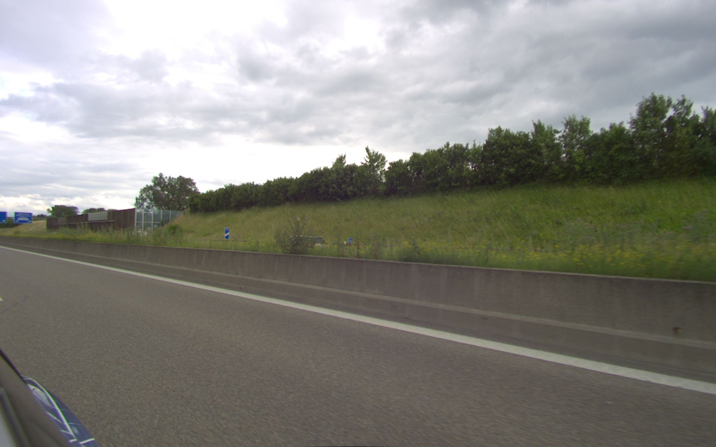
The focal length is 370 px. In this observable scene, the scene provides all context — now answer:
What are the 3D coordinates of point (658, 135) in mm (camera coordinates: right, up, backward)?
(25437, 7042, -30940)

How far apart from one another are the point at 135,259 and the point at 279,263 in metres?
8.83

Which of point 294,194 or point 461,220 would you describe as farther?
point 294,194

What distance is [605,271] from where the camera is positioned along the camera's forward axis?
4.70 meters

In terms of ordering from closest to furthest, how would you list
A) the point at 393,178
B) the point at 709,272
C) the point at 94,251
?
the point at 709,272
the point at 94,251
the point at 393,178

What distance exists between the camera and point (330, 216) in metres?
51.4

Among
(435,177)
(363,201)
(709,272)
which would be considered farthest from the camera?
(363,201)

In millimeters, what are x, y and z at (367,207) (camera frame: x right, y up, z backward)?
(1950, 1934, -49339)

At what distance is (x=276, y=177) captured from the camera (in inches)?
2667

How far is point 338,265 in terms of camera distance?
7284 millimetres

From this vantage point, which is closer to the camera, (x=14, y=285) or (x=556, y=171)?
(x=14, y=285)

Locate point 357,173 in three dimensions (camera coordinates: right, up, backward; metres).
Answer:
(0.74, 6.85, -54.09)

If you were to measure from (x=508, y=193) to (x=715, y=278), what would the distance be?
36.9 m

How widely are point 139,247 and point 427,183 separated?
36.9 meters

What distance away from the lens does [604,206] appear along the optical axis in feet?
99.9

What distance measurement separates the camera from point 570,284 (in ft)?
15.4

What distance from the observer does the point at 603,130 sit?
36.1 m

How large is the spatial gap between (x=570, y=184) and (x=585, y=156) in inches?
110

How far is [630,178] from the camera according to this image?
32.9 m

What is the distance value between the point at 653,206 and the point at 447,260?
99.7 ft

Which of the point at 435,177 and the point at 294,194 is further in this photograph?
the point at 294,194

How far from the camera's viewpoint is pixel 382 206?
4768 cm

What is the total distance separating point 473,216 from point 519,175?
8.26 m
